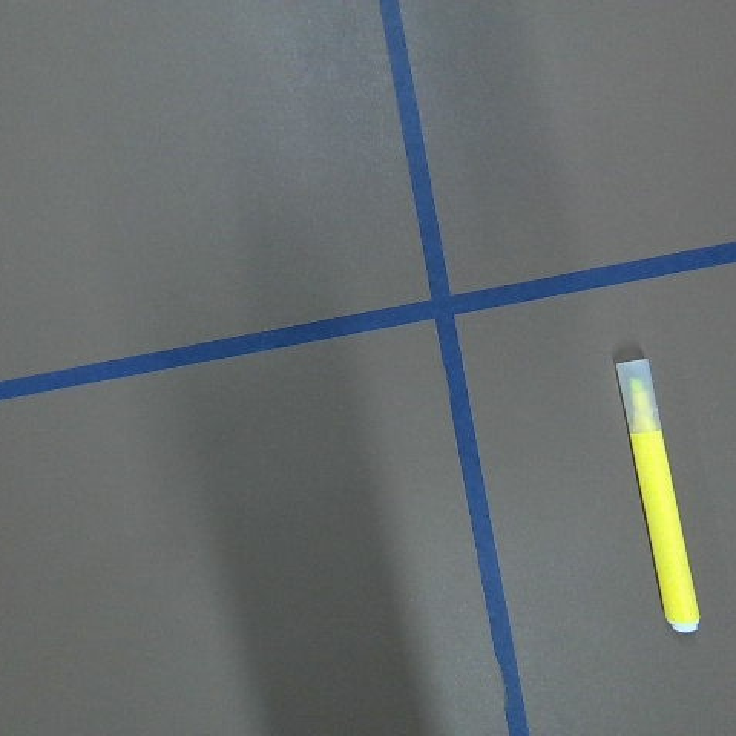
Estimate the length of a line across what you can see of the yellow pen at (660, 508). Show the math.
Real span ≈ 13.4 cm
Edge pixels: (631, 360), (685, 632)
Span in the image = sqrt((685 - 631)^2 + (632 - 360)^2) = 277 px
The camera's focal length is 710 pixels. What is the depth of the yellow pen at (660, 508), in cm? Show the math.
Distance from the camera = focal length * real span / span in the image = 710 * 13.4 / 277 = 34.3 cm
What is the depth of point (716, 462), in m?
0.353
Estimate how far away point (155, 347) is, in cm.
38.2
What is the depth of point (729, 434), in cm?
35.2
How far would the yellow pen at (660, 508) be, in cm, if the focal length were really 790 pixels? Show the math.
Distance from the camera = focal length * real span / span in the image = 790 * 13.4 / 277 = 38.2 cm
